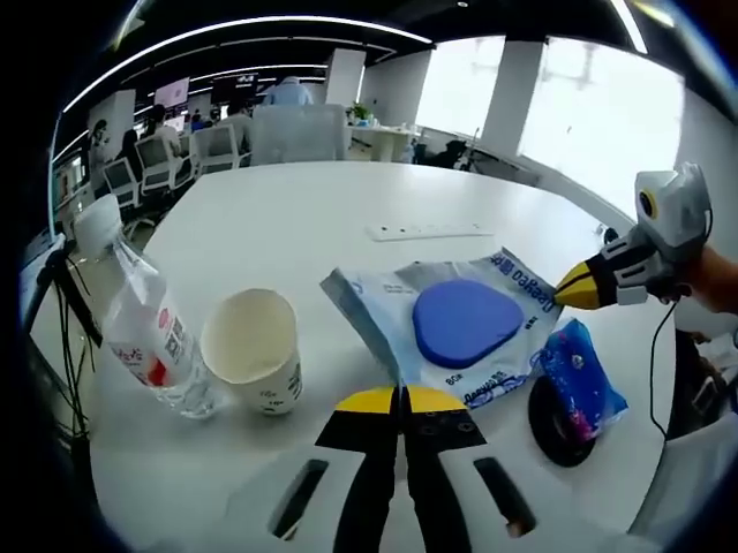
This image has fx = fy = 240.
is the white round table at (x=311, y=218) nearer to camera compared to pixel (x=449, y=127)
a. Yes b. No
a.
Could you estimate how far pixel (x=309, y=201) is from the camera?
a. 0.147 meters b. 0.482 meters c. 0.082 meters d. 0.267 meters
b.
Find the distance between the white round table at (x=311, y=218) and pixel (x=309, y=201).
a. 0.088 meters b. 0.142 meters c. 0.055 meters d. 0.034 meters
a.
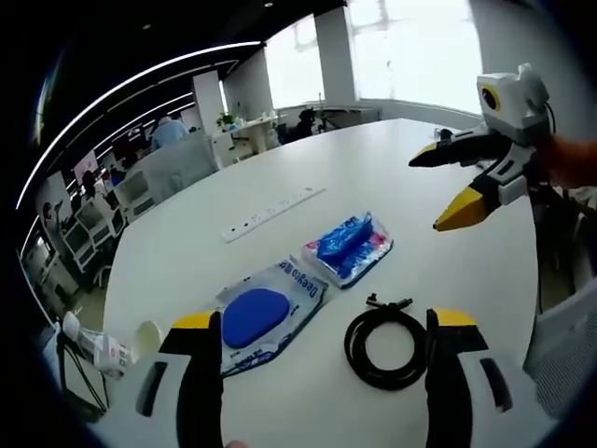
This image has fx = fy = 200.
is pixel (x=402, y=91) nearer to camera compared to pixel (x=409, y=197)
a. Yes b. No
b.
Could you estimate how far pixel (x=209, y=323) is from the camera?
a. 0.168 meters b. 0.336 meters c. 0.042 meters d. 0.084 meters
d.
Find the distance between pixel (x=241, y=95) and pixel (x=427, y=205).
a. 23.430 meters b. 11.644 meters c. 5.787 meters
c.
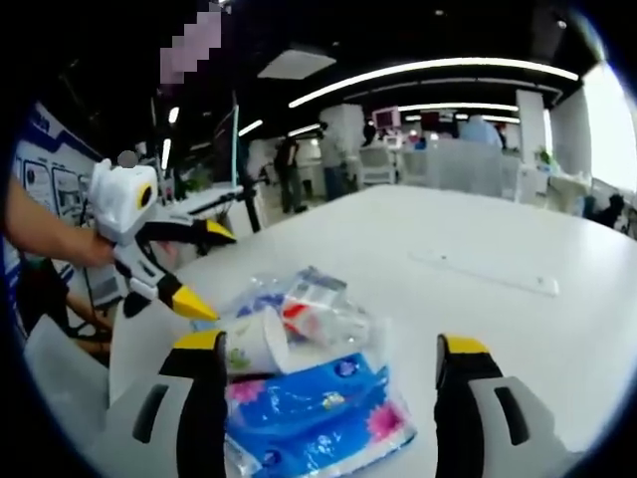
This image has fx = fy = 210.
is the bottle at (x=318, y=309) nearer to camera compared to the tissue pack at (x=314, y=413)
a. Yes b. No
b.
Could you estimate how far pixel (x=447, y=222) is from the camera?
a. 0.770 meters b. 0.483 meters
b.
Find the distance between the strip at (x=488, y=271) and the bottle at (x=318, y=309).
a. 0.082 meters b. 0.154 meters c. 0.288 meters
c.
